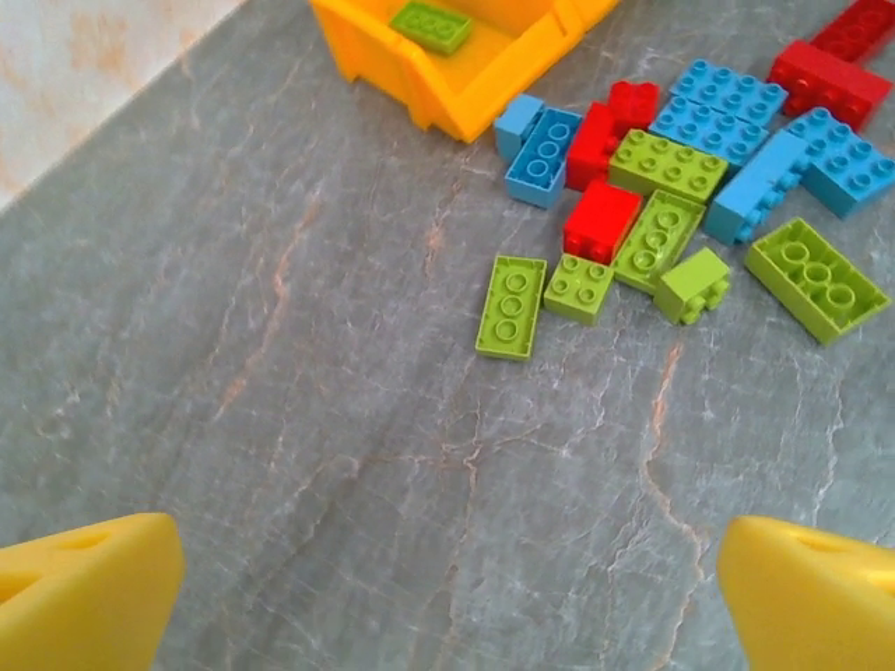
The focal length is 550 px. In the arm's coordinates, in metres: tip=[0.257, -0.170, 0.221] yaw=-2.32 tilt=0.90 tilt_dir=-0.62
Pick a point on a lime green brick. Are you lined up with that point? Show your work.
Lime green brick: at (815, 283)
Going straight down, the gripper lands at: (521, 576)
Error right in the image ≈ 0.166 m
Error up in the image ≈ 0.141 m
Image right, in the arm's axes = (cos(yaw), sin(yaw)) = (cos(-2.32), sin(-2.32)) = (-0.681, -0.732)
Image up, in the arm's axes = (-sin(yaw), cos(yaw)) = (0.732, -0.681)
Move = error right * image right + error up * image up = 0.166 * (-0.681, -0.732) + 0.141 * (0.732, -0.681) = (-0.010, -0.218) m
Target = tip + move = (0.257, -0.170) + (-0.010, -0.218) = (0.247, -0.388) m
Length of the move = sqrt((-0.010)^2 + (-0.218)^2) = 0.218 m
Lined up (within 0.02 m)? 0.218 >= 0.02, so no
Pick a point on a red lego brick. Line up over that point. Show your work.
Red lego brick: at (597, 227)
Going straight down, the gripper lands at: (521, 576)
Error right in the image ≈ 0.058 m
Error up in the image ≈ 0.185 m
Image right, in the arm's axes = (cos(yaw), sin(yaw)) = (cos(-2.32), sin(-2.32)) = (-0.681, -0.732)
Image up, in the arm's axes = (-sin(yaw), cos(yaw)) = (0.732, -0.681)
Move = error right * image right + error up * image up = 0.058 * (-0.681, -0.732) + 0.185 * (0.732, -0.681) = (0.096, -0.168) m
Target = tip + move = (0.257, -0.170) + (0.096, -0.168) = (0.353, -0.338) m
Length of the move = sqrt(0.096^2 + (-0.168)^2) = 0.193 m
Lined up already (within 0.02 m)? 0.193 >= 0.02, so no
